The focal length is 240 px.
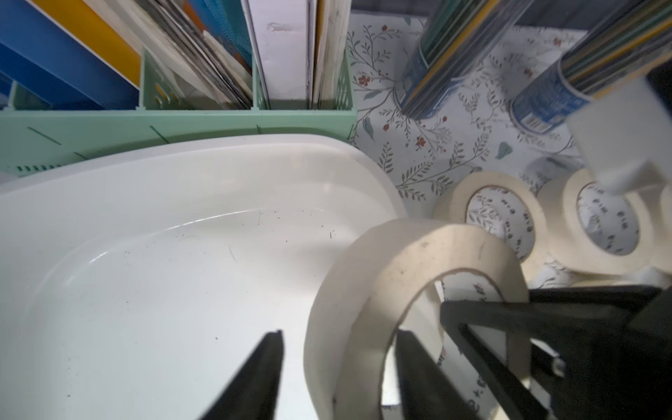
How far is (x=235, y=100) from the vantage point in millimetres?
216

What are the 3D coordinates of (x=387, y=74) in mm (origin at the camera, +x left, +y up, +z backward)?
(-70, 171, -318)

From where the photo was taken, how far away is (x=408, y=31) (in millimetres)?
342

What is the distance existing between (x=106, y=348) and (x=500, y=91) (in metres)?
0.53

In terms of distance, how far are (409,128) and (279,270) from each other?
0.739ft

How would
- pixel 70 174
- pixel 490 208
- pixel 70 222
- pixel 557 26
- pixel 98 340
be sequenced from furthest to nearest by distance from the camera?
1. pixel 557 26
2. pixel 490 208
3. pixel 98 340
4. pixel 70 222
5. pixel 70 174

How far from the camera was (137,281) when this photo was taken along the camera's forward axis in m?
0.22

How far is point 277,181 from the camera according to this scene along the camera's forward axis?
0.23 m

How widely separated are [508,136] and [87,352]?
20.02 inches

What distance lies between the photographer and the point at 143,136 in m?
0.19

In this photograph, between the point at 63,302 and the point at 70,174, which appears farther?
the point at 63,302

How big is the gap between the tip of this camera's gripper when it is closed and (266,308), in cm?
15.4

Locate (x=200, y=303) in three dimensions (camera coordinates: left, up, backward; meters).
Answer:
(0.128, -0.083, -0.222)

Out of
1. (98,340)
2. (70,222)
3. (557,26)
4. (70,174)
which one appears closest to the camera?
(70,174)

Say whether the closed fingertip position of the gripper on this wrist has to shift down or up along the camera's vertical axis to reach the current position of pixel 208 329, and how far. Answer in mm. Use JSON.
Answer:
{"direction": "down", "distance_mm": 53}

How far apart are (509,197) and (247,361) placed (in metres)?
0.30

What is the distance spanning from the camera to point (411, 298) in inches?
3.44

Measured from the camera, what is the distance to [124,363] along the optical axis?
20.4 centimetres

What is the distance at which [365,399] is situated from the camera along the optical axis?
0.08 m

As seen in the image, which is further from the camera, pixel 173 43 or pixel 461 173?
pixel 461 173

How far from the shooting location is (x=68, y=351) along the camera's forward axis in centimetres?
20.2

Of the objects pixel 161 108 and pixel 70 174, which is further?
pixel 161 108

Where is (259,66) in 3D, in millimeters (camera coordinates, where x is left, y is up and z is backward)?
(65, 114, -200)

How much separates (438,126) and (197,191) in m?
0.29

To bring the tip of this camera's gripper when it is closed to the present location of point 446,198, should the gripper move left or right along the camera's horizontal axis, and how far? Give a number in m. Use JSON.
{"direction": "right", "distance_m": 0.121}

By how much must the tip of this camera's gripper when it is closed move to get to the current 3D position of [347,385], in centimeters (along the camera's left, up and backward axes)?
(-0.4, -0.5, 1.6)

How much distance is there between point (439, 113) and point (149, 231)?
14.07 inches
